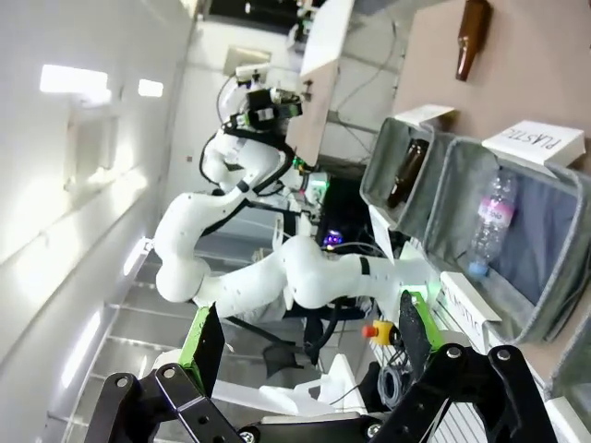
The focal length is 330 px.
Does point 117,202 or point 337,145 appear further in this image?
point 117,202

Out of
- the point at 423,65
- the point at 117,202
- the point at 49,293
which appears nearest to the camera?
the point at 423,65

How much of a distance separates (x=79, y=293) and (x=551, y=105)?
3.23 m

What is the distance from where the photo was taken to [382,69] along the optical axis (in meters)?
1.76

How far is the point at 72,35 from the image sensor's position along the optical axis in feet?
5.50

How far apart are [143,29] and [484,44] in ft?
11.35

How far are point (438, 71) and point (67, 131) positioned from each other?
2.40m

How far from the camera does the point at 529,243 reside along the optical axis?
0.42 metres

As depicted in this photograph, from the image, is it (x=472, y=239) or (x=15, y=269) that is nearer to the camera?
(x=472, y=239)

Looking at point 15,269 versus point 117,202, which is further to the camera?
point 117,202

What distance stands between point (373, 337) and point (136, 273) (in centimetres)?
368.2

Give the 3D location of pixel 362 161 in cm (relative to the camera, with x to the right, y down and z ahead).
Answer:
(41.8, -41.8, 205.8)

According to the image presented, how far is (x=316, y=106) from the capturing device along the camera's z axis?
76.23 inches

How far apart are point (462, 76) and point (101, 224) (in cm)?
315.6

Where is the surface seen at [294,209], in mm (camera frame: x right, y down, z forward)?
(-8, -120, 2151)

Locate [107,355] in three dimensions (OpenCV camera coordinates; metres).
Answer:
(-1.900, 1.293, 2.885)

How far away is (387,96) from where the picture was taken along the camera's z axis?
1.84 m

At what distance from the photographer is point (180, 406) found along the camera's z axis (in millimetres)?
86

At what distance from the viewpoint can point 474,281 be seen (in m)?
0.49

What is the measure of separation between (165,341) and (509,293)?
3.52m

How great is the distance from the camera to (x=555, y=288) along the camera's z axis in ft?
0.96

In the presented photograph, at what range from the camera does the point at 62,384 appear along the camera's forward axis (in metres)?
2.13

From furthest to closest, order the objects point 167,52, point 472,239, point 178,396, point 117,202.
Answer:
1. point 167,52
2. point 117,202
3. point 472,239
4. point 178,396
